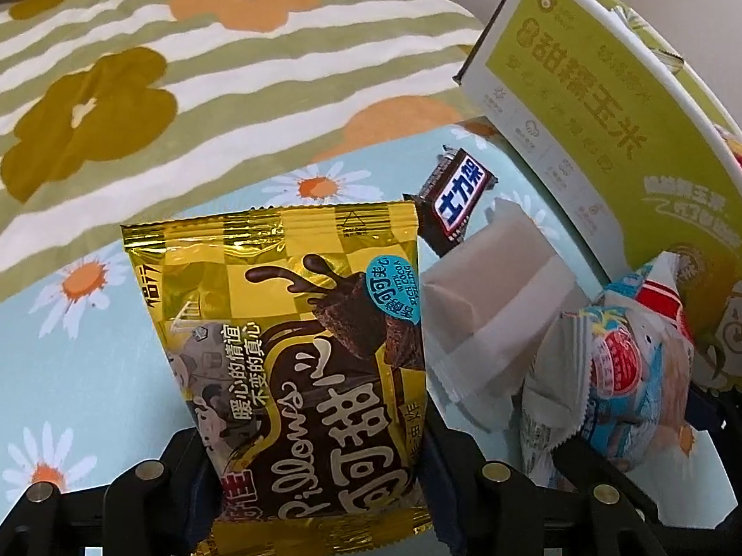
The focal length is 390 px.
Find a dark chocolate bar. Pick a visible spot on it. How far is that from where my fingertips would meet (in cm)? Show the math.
Where the fingertips would meet: pixel (323, 400), depth ≈ 13.1 cm
Dark chocolate bar: pixel (457, 195), depth ≈ 19.2 cm
Ahead = object depth − fingertip depth = 19.2 − 13.1 = 6.1 cm
Right of the fingertips ≈ 7.0 cm
Down from the fingertips ≈ -8.9 cm
Distance = √(ahead² + right² + down²) = √(6.1² + 7.0² + (-8.9)²) = 12.9 cm
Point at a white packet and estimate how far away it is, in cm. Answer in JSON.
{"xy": [496, 317], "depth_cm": 15.0}
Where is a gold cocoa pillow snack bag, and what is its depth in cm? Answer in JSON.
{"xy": [305, 367], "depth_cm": 8.7}
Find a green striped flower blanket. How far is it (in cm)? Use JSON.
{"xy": [39, 102], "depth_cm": 41.0}
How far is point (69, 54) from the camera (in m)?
0.46
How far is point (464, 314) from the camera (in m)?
0.15
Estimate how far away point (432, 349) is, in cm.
16.3
